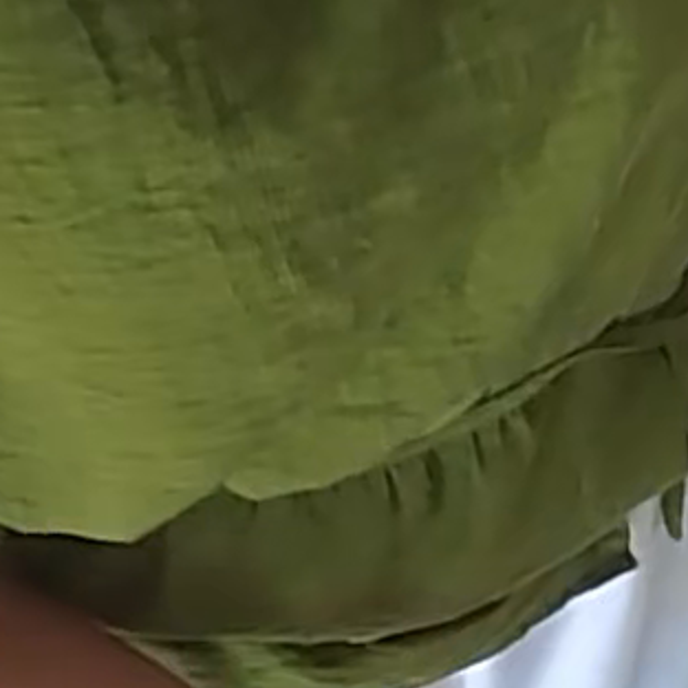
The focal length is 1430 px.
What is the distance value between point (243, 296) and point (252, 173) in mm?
30

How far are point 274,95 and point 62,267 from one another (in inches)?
1.90

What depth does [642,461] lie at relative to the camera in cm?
43.5

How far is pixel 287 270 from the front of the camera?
257 millimetres

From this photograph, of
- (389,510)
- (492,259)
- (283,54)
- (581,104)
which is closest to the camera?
(283,54)

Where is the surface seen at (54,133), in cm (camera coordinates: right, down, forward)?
(-4.5, -3.3, 22.5)

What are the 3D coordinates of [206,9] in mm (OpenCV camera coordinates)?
(-21, -51, 220)

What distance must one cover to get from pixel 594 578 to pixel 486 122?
0.302 meters

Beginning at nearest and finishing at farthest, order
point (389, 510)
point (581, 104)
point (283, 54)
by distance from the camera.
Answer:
point (283, 54) → point (581, 104) → point (389, 510)

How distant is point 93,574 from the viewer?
41.8 cm

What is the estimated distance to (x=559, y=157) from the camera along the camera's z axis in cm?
27.3

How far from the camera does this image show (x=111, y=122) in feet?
0.734

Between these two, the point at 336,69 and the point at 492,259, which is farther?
the point at 492,259

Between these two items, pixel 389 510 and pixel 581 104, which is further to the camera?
pixel 389 510

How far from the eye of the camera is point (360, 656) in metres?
0.490

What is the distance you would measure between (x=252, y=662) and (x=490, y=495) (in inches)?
5.10

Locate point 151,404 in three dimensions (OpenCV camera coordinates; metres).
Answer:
(-0.037, 0.011, 0.281)

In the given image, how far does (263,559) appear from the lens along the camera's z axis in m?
0.407

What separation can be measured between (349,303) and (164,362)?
0.036 m

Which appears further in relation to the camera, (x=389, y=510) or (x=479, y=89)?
(x=389, y=510)

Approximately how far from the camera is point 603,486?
432 millimetres

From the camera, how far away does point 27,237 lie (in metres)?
0.240

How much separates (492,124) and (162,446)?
0.096m
